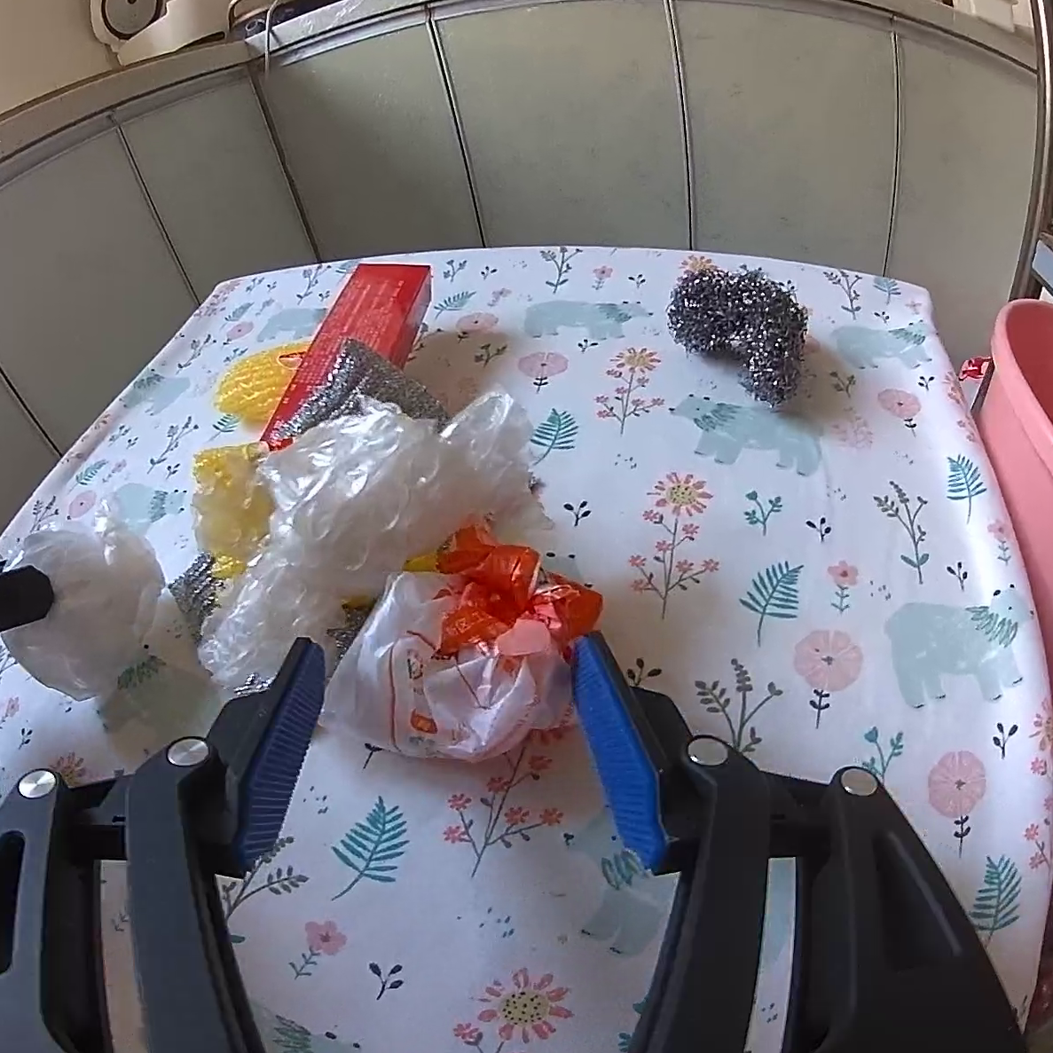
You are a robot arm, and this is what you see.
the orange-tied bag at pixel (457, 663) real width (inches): 2.0
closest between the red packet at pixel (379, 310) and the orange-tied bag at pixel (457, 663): orange-tied bag
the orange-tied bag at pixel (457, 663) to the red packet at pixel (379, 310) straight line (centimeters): 18.0
